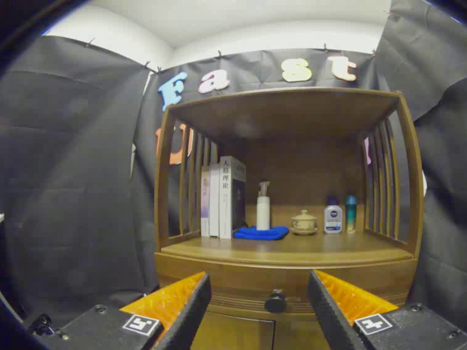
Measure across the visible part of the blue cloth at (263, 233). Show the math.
Physical size ≈ 15.1 cm
Edges: (235, 233), (287, 233)
Size in the image = 287 − 235 = 52 px
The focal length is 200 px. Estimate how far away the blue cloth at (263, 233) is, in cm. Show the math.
Depth = focal length × physical size / size in the image = 200 × 15.1 / 52 = 58.1 cm
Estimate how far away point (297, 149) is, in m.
0.68
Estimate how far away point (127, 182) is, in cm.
99.3
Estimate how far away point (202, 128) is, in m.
0.56
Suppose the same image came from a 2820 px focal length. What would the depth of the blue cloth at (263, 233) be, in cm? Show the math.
Depth = focal length × physical size / size in the image = 2820 × 15.1 / 52 = 818.9 cm
